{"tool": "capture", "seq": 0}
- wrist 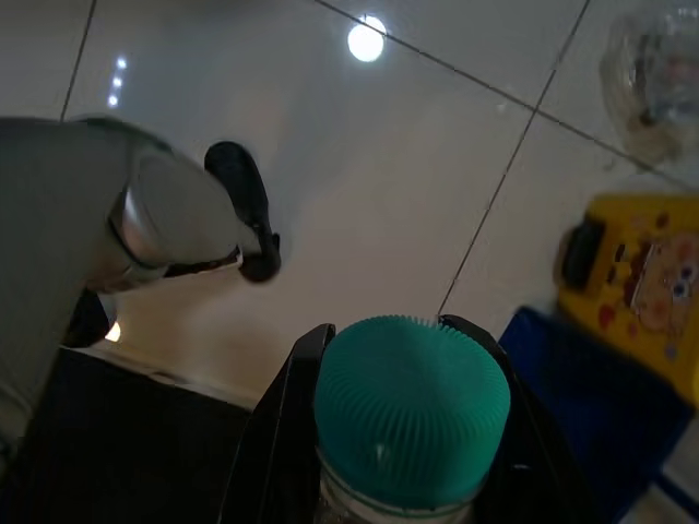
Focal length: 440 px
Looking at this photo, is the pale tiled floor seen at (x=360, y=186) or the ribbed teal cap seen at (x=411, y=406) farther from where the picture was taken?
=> pale tiled floor
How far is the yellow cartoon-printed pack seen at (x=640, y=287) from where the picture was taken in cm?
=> 50.9
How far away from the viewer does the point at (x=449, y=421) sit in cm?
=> 6.1
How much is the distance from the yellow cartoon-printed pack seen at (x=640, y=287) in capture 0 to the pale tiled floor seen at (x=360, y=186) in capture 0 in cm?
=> 35.9
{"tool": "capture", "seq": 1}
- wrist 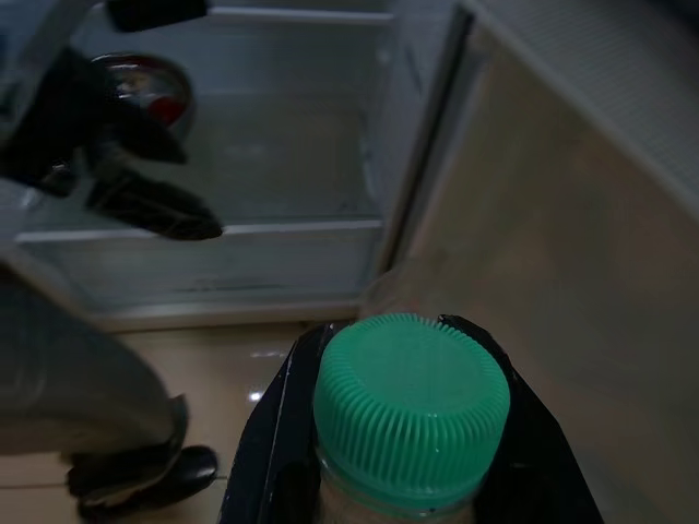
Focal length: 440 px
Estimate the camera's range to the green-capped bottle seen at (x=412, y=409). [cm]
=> 6.2
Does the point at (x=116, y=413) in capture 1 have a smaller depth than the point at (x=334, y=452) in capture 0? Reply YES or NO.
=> NO
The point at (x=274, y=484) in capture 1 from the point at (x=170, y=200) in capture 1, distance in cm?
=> 21.1
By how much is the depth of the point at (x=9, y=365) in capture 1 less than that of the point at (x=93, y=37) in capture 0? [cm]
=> 29.7
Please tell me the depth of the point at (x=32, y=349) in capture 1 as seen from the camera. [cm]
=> 25.4
